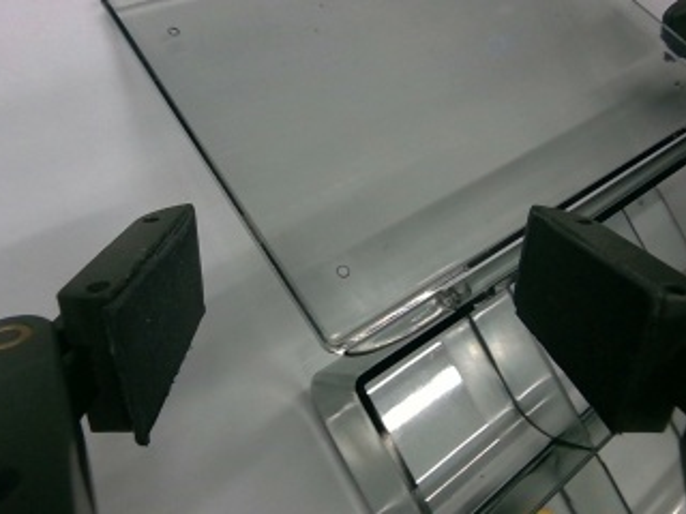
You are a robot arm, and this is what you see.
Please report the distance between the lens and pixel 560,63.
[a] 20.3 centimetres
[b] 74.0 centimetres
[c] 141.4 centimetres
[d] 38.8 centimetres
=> [a] 20.3 centimetres
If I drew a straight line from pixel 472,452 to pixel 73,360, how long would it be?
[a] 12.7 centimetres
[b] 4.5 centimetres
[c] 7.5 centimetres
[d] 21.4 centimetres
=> [a] 12.7 centimetres
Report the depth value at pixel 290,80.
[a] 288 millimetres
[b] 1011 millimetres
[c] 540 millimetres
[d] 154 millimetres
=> [d] 154 millimetres
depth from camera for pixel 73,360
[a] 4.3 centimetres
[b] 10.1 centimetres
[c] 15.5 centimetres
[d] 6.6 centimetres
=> [d] 6.6 centimetres
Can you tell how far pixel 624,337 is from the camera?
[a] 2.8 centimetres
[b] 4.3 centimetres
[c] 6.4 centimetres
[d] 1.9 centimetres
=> [c] 6.4 centimetres
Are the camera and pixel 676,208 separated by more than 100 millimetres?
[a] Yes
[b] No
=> [a] Yes
